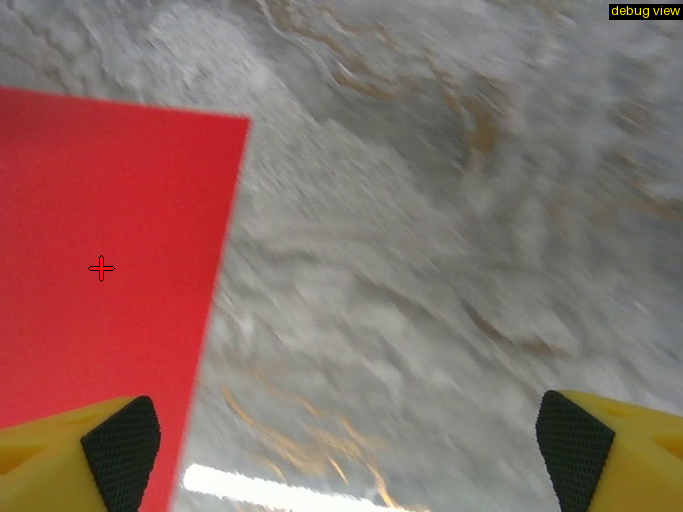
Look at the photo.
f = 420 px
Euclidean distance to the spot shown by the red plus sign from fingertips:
15.3 cm
